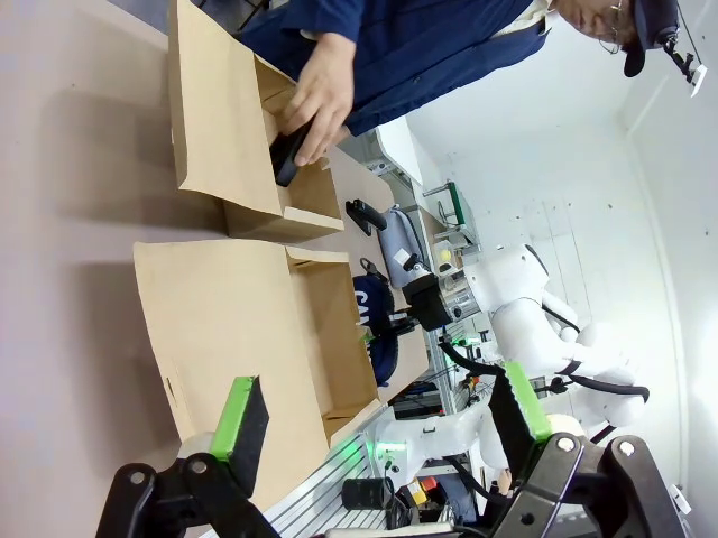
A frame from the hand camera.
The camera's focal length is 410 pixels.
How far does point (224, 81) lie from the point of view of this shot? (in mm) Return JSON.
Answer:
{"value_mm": 394}
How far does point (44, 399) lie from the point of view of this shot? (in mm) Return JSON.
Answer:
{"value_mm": 237}
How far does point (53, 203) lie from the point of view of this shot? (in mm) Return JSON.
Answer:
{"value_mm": 278}
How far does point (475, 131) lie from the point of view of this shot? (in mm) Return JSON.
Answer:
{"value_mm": 3205}
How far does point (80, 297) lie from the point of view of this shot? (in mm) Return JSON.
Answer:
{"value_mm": 292}
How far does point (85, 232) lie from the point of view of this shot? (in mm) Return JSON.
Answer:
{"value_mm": 308}
